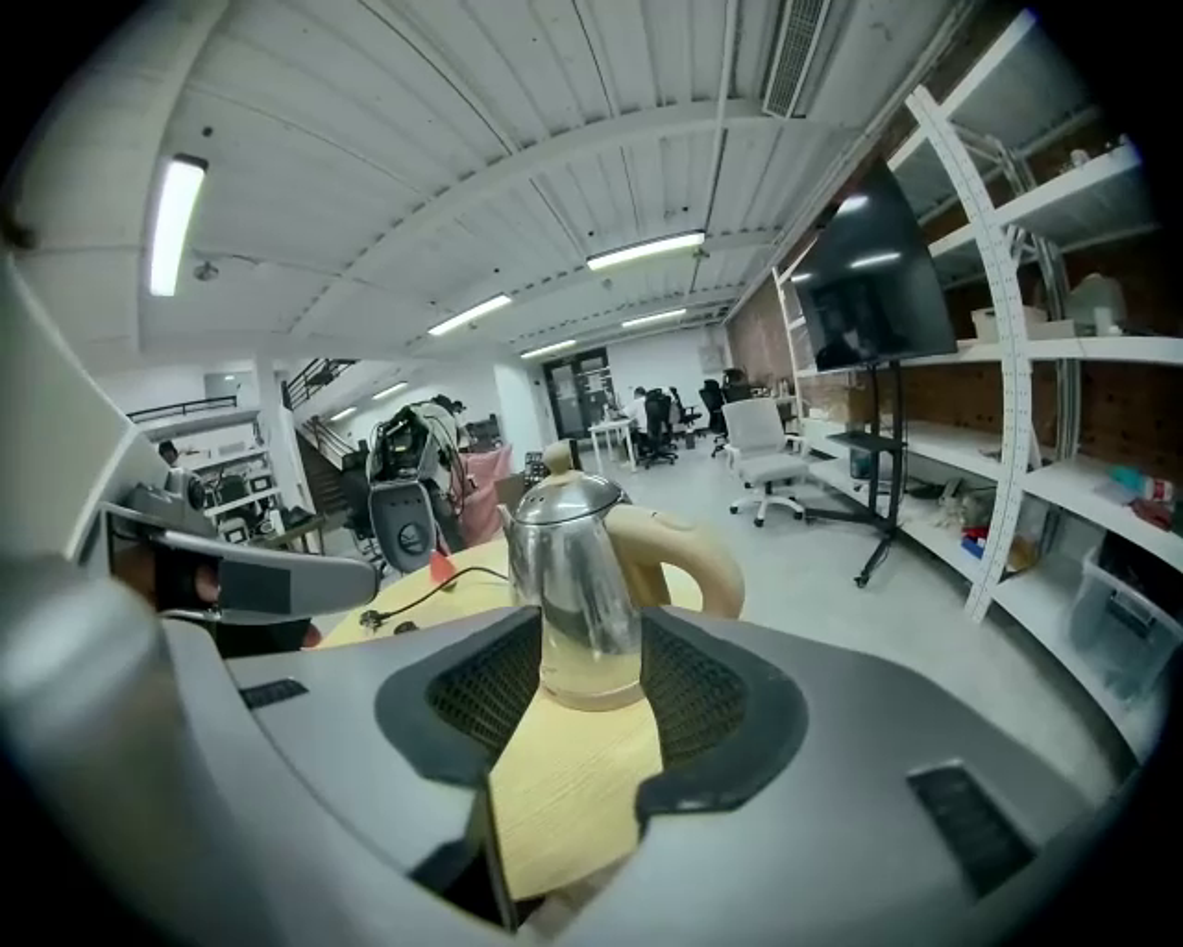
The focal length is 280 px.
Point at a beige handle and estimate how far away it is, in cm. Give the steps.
Pixel: (647, 537)
Opposite edges: (615, 552), (740, 569)
Size in pixels = √((740 - 615)² + (569 - 552)²) = 126 px
True size ≈ 8.3 cm
Distance from the camera = focal length × true size / size in pixels = 280 × 8.3 / 126 = 18.4 cm
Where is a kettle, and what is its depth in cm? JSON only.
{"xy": [588, 553], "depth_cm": 19.7}
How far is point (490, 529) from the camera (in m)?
1.81
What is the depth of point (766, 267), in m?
2.98
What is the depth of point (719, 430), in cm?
393.1
